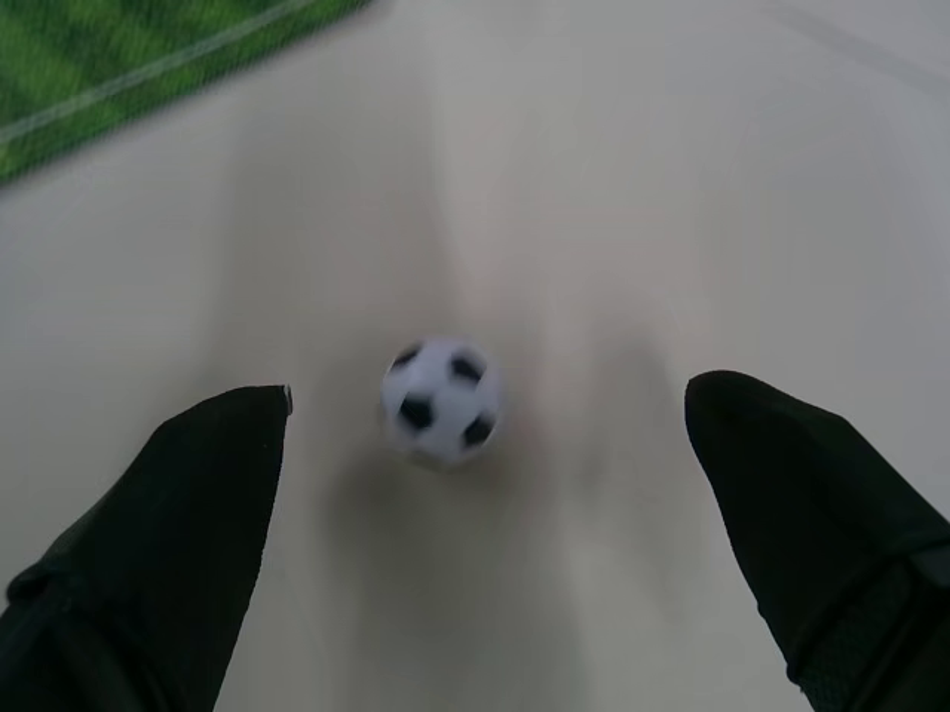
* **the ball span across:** 0.024 metres
